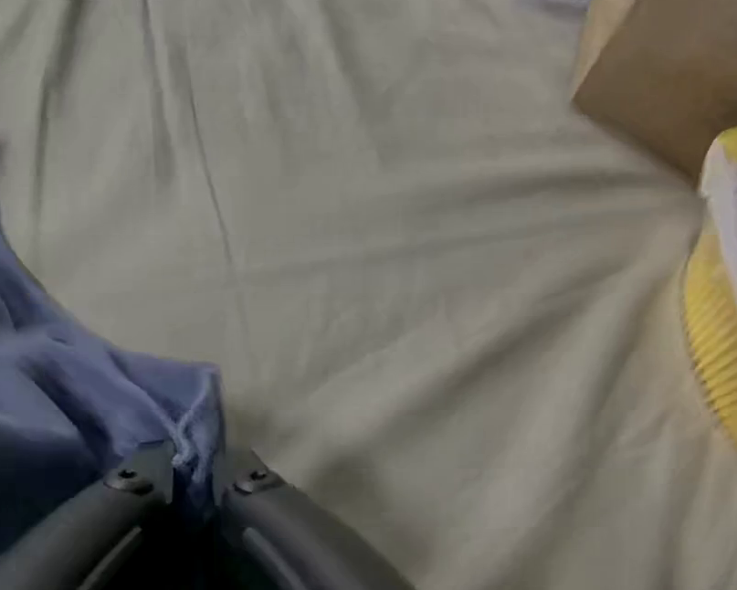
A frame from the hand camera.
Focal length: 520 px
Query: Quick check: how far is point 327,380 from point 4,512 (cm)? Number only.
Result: 11.2
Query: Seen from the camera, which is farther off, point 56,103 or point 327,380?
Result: point 56,103
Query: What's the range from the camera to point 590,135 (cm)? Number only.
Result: 28.4
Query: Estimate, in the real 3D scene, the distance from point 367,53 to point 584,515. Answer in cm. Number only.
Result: 24.6
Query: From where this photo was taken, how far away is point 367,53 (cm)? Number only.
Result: 27.3
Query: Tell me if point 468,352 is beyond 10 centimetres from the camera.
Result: Yes
